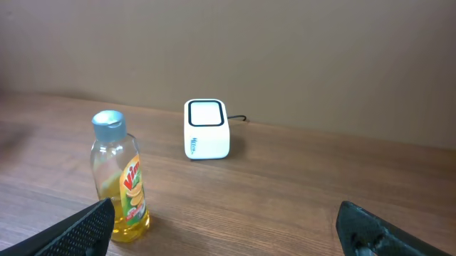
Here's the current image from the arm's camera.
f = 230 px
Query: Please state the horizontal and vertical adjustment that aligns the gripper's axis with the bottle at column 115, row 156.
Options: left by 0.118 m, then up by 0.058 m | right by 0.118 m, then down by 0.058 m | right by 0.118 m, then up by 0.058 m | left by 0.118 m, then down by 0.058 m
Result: left by 0.118 m, then down by 0.058 m
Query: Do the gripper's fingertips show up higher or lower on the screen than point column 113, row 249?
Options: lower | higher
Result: higher
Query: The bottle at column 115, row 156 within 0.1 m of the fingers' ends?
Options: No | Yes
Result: No
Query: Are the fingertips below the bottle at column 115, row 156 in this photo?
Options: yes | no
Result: yes
